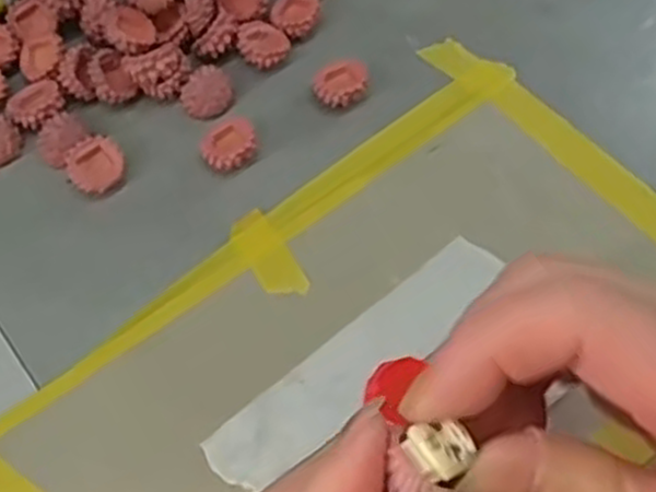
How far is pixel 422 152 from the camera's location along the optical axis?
30.4 centimetres

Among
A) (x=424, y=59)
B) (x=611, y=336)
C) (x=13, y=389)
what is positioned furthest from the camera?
(x=424, y=59)

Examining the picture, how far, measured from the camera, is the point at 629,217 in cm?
30.3

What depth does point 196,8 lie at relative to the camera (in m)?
0.31

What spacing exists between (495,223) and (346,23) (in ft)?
0.33

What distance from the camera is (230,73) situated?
0.32 meters

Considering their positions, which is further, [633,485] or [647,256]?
[647,256]

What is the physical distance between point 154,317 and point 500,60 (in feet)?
0.55

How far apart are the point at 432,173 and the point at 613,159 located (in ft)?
0.22

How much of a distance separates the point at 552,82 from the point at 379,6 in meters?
0.07

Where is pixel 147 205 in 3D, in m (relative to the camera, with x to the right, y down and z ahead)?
(-0.064, -0.015, 0.289)

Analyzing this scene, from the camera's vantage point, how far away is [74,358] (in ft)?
0.87

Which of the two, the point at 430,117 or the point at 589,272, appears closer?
the point at 589,272

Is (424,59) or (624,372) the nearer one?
(624,372)

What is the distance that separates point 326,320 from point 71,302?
8.6cm

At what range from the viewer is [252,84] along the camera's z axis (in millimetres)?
315

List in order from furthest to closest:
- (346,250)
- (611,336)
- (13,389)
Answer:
(346,250) > (13,389) > (611,336)

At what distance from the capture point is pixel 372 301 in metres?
0.28

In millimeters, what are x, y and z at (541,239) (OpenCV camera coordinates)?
(75, -2, 301)

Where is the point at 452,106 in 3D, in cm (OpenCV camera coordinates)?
(4.7, -5.3, 31.7)

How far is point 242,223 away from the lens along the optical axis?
28.8 cm

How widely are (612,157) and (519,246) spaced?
0.05 meters

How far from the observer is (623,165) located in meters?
0.31
